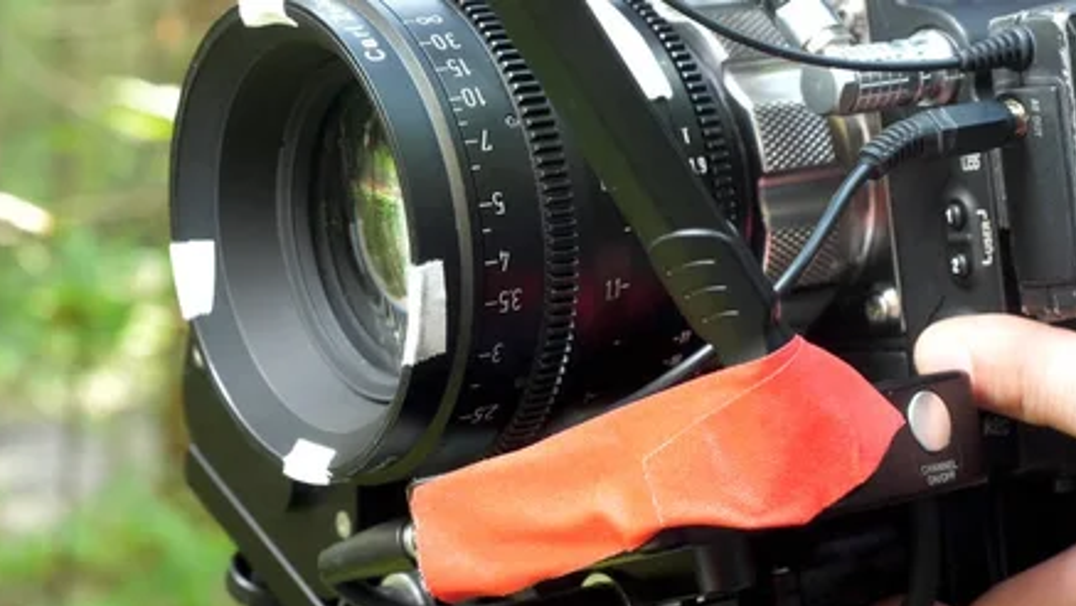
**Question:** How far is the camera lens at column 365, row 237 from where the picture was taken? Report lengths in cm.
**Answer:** 87.4 cm.

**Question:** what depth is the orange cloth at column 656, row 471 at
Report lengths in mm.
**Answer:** 684 mm.

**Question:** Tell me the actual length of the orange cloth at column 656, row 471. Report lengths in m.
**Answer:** 0.123 m.

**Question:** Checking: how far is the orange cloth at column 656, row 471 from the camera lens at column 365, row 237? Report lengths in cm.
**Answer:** 22.2 cm.

